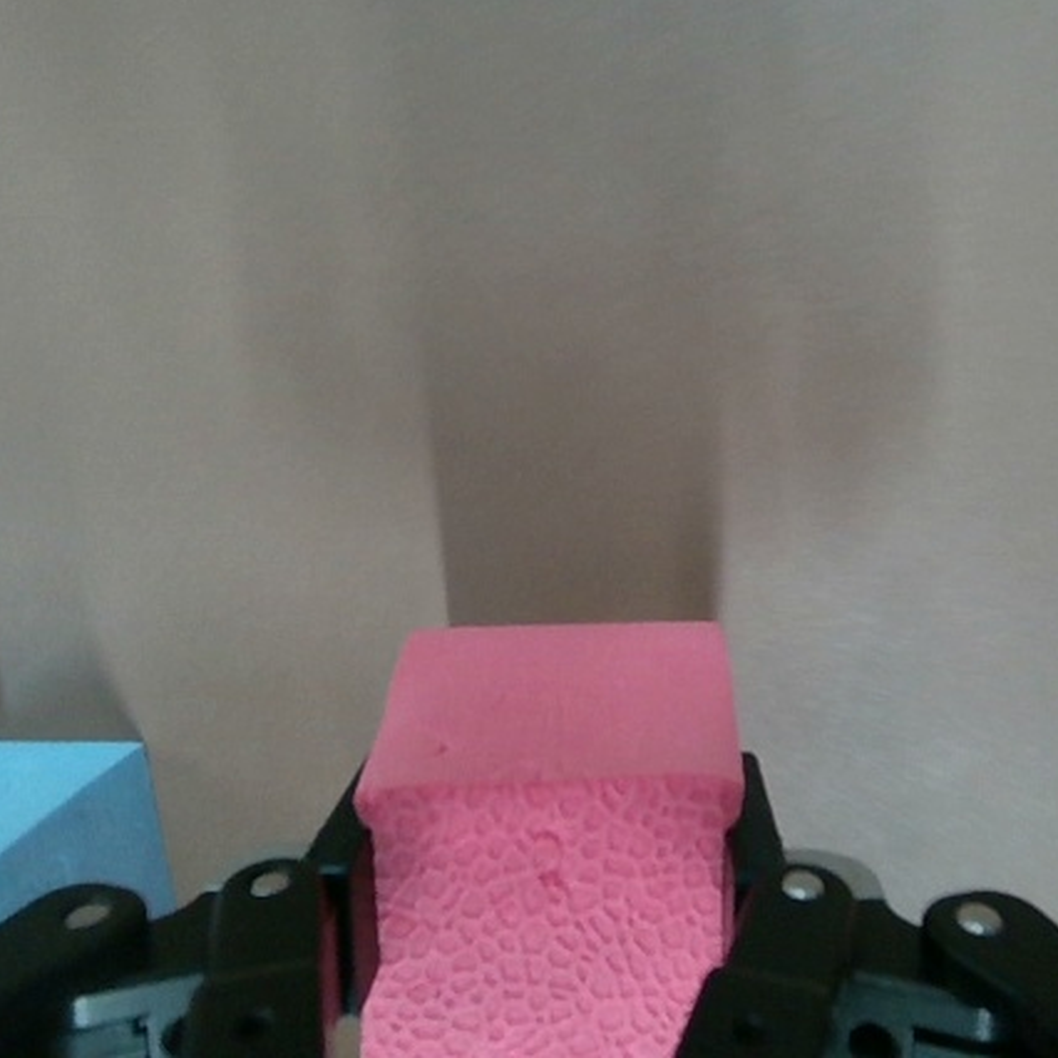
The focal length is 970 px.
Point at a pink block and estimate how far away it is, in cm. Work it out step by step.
Pixel: (550, 798)
Edge pixels: (376, 840), (723, 840)
Size in the image = 723 - 376 = 347 px
Actual size ≈ 4.8 cm
Distance = focal length × actual size / size in the image = 970 × 4.8 / 347 = 13.4 cm
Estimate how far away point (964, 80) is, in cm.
18.7
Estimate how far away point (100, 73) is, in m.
0.212
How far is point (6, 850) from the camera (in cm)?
20.8
